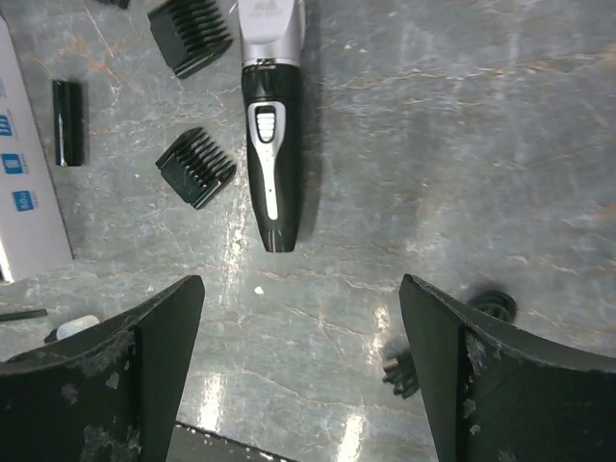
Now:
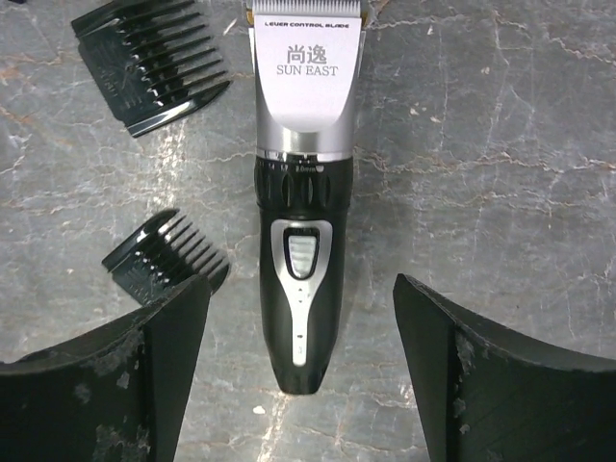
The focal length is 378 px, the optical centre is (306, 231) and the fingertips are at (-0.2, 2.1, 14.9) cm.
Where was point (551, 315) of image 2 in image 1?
[480, 199]
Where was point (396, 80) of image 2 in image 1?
[334, 27]
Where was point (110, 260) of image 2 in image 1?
[160, 161]
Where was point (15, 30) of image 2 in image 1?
[120, 24]
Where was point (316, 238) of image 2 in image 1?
[274, 114]
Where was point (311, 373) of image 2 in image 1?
[284, 232]
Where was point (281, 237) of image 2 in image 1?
[253, 114]
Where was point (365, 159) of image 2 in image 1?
[319, 82]
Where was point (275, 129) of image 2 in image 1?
[248, 46]
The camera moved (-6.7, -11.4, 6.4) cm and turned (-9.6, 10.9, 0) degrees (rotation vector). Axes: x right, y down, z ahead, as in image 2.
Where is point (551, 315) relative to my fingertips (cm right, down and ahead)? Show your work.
Match in image 1: (480, 199)
Lens distortion: small
Without the rotation = (480, 199) rotated by (9.6, -10.9, 0) degrees = (402, 138)
Parallax in y = 138 - 315 = -177 px
Pixels from centre = 138 - 231 = -93 px
Depth = (focal length * move down - pixels from centre * move ahead) / parallax = (378 * (-11.4) - (-93) * 6.4) / (-177) = (-4309.2 - (-595.2)) / (-177) = -3714 / (-177) = 21.0 cm
Right of the camera ~ 13.8 cm
Down from the camera ~ 4.7 cm
From the fingertips = (right, down, depth) - fingertips = (13.8, 4.7, 21.0) - (-0.2, 2.1, 14.9) = (14.0, 2.6, 6.1) cm
Between the fingers? no
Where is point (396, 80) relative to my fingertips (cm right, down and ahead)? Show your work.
Match in image 1: (334, 27)
Lens distortion: small
Without the rotation = (334, 27) rotated by (9.6, -10.9, 0) degrees = (261, -65)
Parallax in y = -65 - 80 = -145 px
Pixels from centre = -65 - 231 = -296 px
Depth = (focal length * move down - pixels from centre * move ahead) / parallax = (378 * (-11.4) - (-296) * 6.4) / (-145) = (-4309.2 - (-1894.4)) / (-145) = -2414.8 / (-145) = 16.7 cm
Right of the camera = (x - centre x) * depth / focal length = (396 - 306) * 16.7 / 378 = 4.0 cm
Down from the camera = (y - centre y) * depth / focal length = (80 - 231) * 16.7 / 378 = -6.7 cm
From the fingertips = (right, down, depth) - fingertips = (4.0, -6.7, 16.7) - (-0.2, 2.1, 14.9) = (4.2, -8.8, 1.8) cm
Between the fingers? no
